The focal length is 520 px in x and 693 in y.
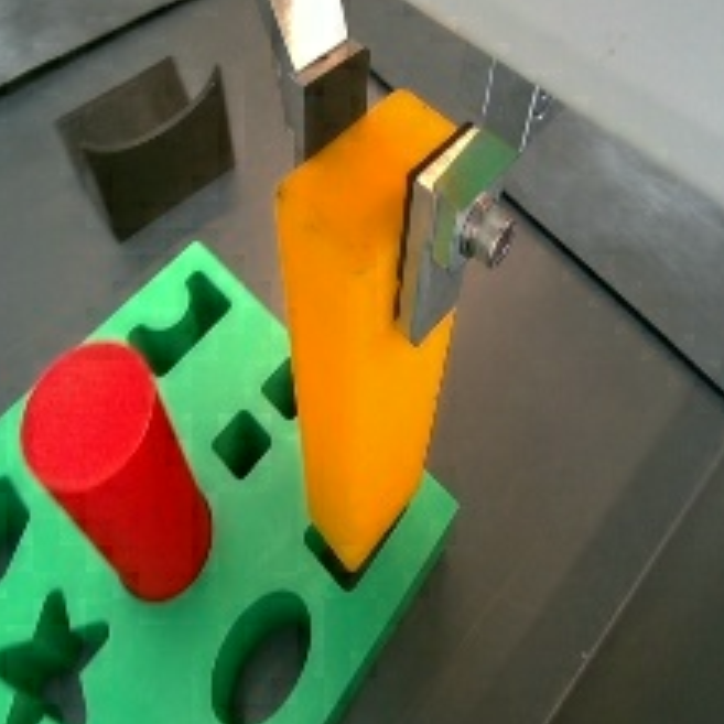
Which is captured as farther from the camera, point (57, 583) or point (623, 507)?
point (623, 507)

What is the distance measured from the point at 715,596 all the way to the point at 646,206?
0.234 metres

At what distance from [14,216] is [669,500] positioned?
0.547 meters

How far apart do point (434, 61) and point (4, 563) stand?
472 mm

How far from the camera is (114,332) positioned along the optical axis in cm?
33.0

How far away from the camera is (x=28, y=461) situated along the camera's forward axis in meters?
0.181

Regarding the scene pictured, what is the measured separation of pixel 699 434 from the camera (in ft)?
1.207

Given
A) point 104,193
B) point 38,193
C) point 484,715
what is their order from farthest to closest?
1. point 38,193
2. point 104,193
3. point 484,715

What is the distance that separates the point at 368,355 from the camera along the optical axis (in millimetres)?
147

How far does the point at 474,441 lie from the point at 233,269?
0.218m

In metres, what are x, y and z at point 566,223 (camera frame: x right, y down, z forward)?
(0.170, -0.087, 0.436)

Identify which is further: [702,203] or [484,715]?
[702,203]

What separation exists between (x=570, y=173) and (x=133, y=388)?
0.376 m

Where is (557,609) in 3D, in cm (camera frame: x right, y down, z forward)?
(11.6, 11.1, 31.3)

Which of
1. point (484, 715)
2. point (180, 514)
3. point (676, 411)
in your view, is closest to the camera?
point (180, 514)

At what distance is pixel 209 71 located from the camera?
1.794 ft

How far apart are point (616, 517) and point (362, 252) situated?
0.944 ft

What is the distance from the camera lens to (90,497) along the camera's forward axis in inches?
7.12

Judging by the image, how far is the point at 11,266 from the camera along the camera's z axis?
16.55 inches

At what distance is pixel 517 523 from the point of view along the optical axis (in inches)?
13.21

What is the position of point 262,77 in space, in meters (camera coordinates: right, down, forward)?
(-0.105, -0.226, 0.542)

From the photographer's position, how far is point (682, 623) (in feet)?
0.863

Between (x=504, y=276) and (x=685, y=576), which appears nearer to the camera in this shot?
(x=685, y=576)
